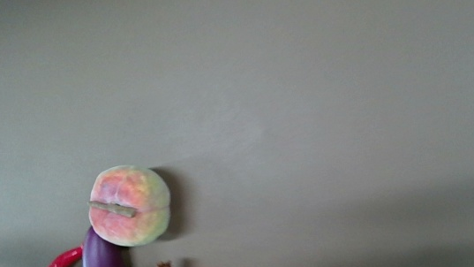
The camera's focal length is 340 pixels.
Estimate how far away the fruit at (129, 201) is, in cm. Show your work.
Real span ~ 7.3 cm
Edges: (129, 165), (129, 246)
Span in pixels = 246 - 165 = 81 px
Distance from the camera = focal length * real span / span in pixels = 340 * 7.3 / 81 = 30.6 cm
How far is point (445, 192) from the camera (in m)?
0.303
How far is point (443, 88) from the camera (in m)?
0.298
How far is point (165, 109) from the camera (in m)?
0.357
